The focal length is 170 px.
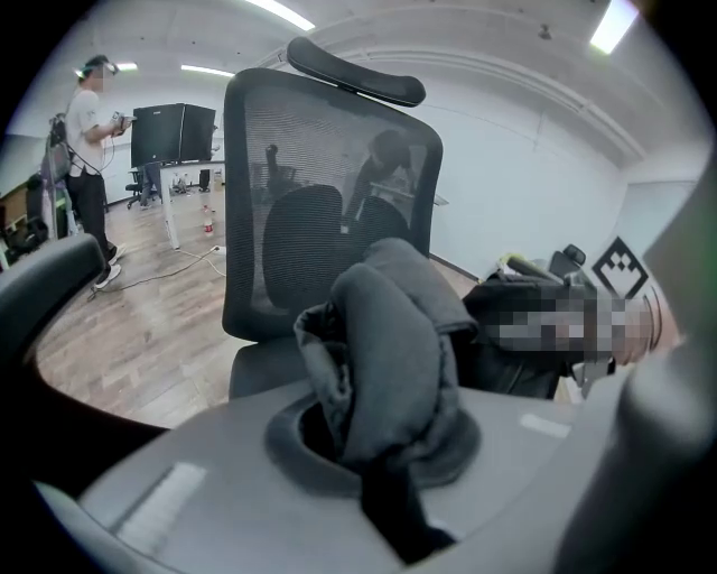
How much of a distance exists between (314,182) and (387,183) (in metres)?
0.158

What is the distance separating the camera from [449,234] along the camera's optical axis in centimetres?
223.1

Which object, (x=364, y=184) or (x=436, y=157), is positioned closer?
(x=364, y=184)

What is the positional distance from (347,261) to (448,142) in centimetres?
269.0

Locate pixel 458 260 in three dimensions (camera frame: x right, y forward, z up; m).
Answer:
(1.421, 2.276, 0.362)

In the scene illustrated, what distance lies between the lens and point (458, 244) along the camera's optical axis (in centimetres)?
221.3

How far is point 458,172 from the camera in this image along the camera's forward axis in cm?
187.4

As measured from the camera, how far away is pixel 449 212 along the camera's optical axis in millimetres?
2134

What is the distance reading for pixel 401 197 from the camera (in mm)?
355

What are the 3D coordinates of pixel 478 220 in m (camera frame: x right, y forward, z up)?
(1.610, 1.977, 0.897)

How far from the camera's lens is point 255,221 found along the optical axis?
23.5cm

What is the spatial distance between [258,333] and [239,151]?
329 millimetres

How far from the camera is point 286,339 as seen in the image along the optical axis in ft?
1.082

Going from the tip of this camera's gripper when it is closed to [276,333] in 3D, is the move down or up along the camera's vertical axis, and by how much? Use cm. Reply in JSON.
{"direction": "down", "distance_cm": 4.5}

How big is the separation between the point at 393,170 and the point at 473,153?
2.472 meters

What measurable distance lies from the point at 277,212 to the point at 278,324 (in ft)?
0.681

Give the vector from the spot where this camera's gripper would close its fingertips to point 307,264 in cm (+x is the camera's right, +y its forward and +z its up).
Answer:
(-10.6, 18.6, 9.2)

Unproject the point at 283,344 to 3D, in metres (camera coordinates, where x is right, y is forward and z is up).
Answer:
(-0.159, 0.317, -0.122)

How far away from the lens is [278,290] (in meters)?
0.283

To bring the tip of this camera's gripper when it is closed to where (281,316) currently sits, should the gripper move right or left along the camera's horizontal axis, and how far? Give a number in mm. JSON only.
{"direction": "left", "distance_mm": 162}

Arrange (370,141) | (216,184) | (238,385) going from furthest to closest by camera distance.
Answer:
(216,184) > (370,141) > (238,385)

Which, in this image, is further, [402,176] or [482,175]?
[482,175]

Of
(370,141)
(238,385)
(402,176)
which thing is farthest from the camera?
(402,176)

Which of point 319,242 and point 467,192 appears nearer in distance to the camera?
point 319,242

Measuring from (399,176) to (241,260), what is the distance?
0.363m

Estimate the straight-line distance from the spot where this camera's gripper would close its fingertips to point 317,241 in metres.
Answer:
0.243

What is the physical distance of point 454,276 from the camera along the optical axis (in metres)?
2.101
